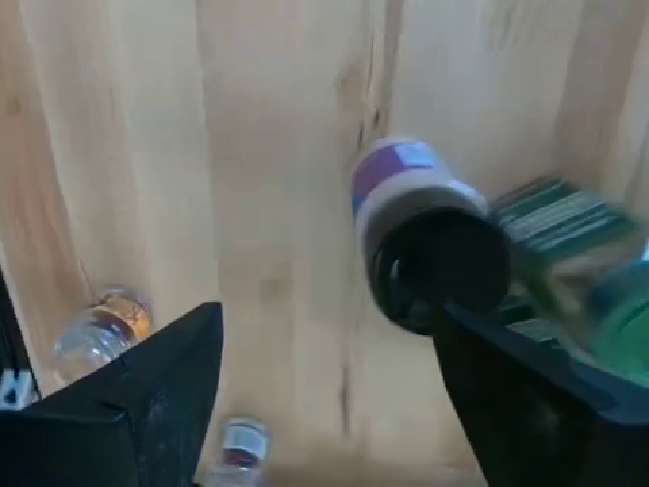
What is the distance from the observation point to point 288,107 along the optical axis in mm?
222

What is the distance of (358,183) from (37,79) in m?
0.174

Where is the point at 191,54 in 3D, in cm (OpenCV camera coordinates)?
(-6.6, -9.3, 21.1)

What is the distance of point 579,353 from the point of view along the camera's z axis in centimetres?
16.1

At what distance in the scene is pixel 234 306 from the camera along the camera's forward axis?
268 mm

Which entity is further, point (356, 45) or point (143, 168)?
point (143, 168)

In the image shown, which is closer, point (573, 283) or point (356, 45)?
point (573, 283)

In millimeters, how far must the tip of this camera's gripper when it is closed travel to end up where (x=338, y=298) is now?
157

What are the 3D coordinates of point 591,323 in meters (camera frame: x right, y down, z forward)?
(0.089, 0.027, 0.153)

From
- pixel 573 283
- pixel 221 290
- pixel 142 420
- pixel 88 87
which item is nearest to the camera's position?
pixel 142 420

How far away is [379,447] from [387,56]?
0.838ft

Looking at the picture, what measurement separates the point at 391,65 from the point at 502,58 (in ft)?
0.169

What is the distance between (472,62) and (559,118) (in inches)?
2.05

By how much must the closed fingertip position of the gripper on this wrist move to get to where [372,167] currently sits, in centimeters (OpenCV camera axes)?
(1.9, -5.3, 8.5)

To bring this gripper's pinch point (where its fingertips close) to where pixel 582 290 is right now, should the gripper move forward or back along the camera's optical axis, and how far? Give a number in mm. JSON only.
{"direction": "forward", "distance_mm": 52}

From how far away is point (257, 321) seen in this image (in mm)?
272

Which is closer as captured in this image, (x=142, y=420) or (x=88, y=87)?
(x=142, y=420)

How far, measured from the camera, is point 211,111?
22.2 centimetres

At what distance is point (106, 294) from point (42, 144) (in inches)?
3.70

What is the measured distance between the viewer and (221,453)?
0.281m

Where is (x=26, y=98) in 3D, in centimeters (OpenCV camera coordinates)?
(-15.7, -7.7, 21.7)

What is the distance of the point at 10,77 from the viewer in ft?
0.700

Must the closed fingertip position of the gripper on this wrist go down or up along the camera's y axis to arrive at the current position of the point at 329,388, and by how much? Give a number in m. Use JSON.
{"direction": "down", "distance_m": 0.078}

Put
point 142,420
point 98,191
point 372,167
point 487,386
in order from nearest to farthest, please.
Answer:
1. point 142,420
2. point 487,386
3. point 372,167
4. point 98,191

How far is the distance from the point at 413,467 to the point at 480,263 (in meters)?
0.236

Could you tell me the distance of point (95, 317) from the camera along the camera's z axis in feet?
0.775

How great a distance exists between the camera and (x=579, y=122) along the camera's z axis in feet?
0.740
